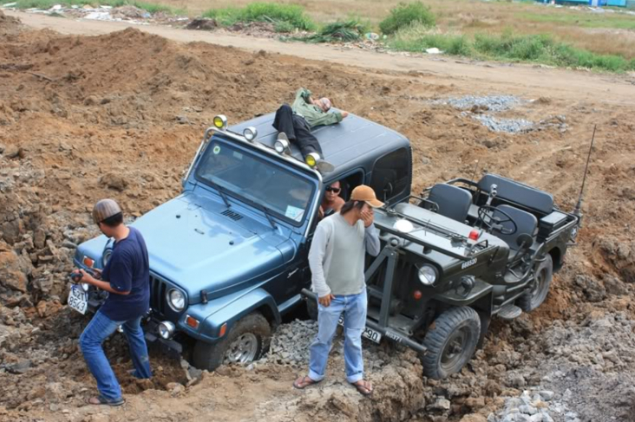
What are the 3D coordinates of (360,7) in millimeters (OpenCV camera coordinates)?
(2556, -12135, 40919)

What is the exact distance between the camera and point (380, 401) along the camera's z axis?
587 centimetres

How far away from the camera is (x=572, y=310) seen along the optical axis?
26.9 ft

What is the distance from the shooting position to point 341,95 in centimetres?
1496

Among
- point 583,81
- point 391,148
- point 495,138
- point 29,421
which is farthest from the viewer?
point 583,81

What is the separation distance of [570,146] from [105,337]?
1039 centimetres

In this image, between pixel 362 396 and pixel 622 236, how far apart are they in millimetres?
5720

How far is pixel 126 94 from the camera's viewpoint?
1368 centimetres

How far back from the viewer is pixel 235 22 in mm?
27451

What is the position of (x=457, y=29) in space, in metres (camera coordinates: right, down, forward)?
(6.39, -8.27, 31.35)

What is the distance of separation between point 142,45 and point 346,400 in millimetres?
12675

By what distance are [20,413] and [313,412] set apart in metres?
2.21

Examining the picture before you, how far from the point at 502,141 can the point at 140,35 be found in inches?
359

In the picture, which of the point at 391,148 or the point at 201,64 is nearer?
the point at 391,148

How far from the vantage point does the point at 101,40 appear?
1676cm

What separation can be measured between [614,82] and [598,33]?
15350mm

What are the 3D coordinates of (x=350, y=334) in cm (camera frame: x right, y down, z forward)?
(27, 103, 572)

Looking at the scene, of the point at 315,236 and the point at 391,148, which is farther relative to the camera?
the point at 391,148

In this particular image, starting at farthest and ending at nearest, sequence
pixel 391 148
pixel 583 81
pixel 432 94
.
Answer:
pixel 583 81 → pixel 432 94 → pixel 391 148

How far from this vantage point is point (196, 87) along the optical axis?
14069 millimetres

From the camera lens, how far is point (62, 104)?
506 inches

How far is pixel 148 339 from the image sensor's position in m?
5.96

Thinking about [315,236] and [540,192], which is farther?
[540,192]
